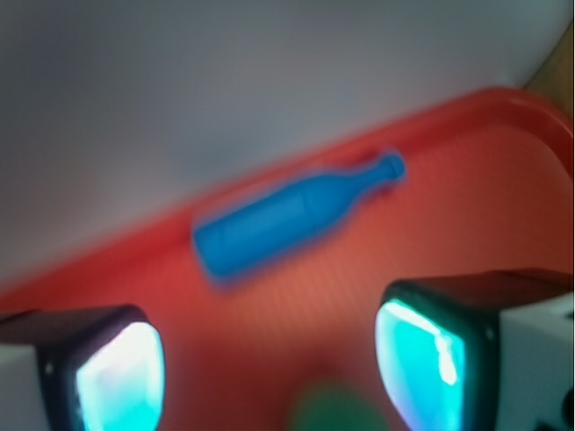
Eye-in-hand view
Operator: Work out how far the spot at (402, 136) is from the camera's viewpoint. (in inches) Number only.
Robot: 6.7
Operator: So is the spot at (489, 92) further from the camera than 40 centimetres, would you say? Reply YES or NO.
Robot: NO
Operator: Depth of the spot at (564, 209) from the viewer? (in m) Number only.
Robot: 0.157
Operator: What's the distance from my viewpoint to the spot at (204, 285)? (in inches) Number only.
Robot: 6.2
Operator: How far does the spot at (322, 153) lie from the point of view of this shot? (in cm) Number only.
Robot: 17.2
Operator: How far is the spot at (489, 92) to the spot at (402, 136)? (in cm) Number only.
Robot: 6.9
